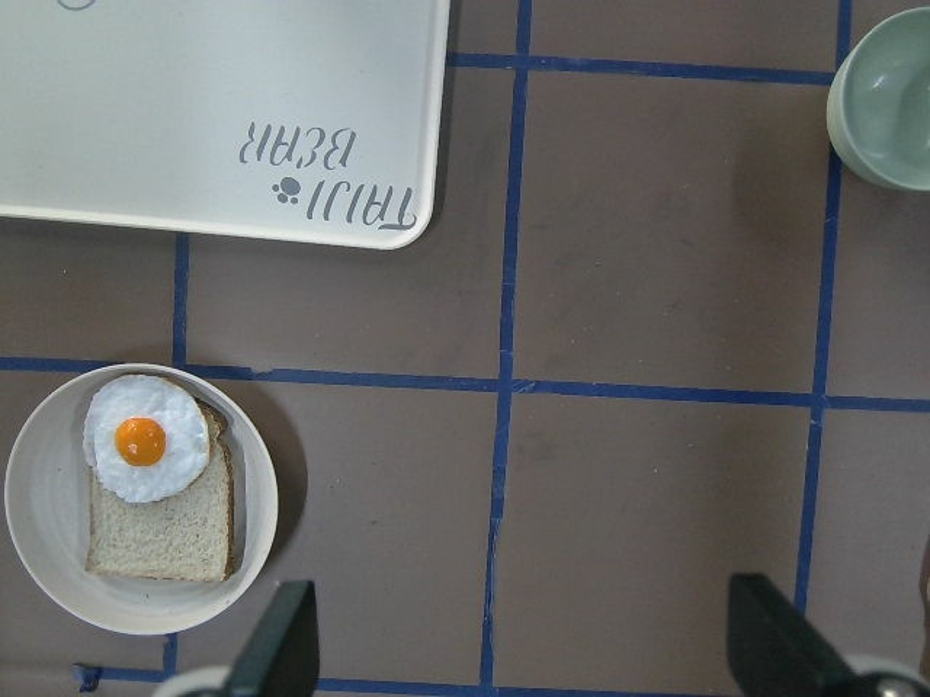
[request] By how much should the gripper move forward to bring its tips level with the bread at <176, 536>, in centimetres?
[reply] 33.0
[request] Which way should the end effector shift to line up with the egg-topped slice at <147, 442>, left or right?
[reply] left
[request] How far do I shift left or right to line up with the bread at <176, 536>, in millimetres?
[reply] 230 left
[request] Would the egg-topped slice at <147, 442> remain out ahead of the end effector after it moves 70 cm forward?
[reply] No.
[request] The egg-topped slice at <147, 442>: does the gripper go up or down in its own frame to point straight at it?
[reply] down
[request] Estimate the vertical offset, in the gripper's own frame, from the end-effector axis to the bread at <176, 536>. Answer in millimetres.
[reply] 112 down
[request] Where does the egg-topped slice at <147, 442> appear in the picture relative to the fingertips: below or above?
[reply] Above.
